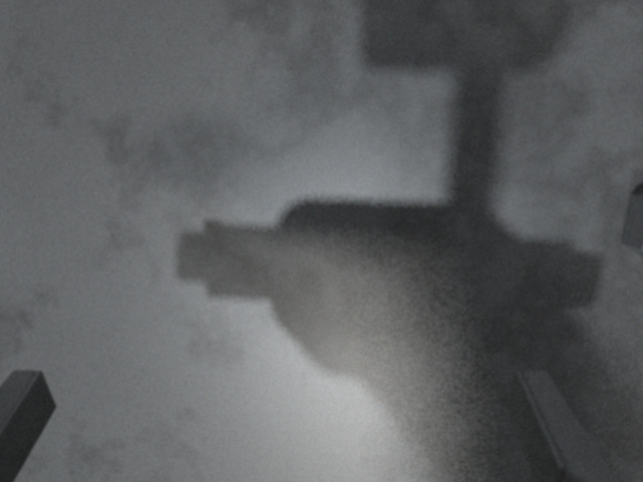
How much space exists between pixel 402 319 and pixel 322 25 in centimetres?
9.9

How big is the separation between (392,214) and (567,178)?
0.177 ft

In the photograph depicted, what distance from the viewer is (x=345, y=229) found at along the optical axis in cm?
16.3

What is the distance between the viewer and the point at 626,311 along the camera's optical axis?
154 mm

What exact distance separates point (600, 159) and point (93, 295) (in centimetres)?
17.7

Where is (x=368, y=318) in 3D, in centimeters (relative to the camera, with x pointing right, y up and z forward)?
(1.6, -2.6, 16.6)

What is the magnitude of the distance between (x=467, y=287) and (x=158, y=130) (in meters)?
0.117

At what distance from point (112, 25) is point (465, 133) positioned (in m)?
0.123

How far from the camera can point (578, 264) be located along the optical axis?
15.4cm

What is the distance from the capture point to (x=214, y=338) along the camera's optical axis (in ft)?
0.577

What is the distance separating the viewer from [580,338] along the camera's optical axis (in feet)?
0.517

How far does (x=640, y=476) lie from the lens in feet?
0.529

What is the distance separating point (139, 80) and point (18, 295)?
9.4 cm

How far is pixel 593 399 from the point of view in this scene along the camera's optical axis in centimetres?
16.0

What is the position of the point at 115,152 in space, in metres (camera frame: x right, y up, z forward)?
(-0.072, 0.031, 0.171)

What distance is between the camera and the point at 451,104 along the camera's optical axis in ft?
0.500

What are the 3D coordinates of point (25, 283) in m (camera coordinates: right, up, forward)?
(-0.112, -0.016, 0.184)

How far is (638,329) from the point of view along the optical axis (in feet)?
0.507
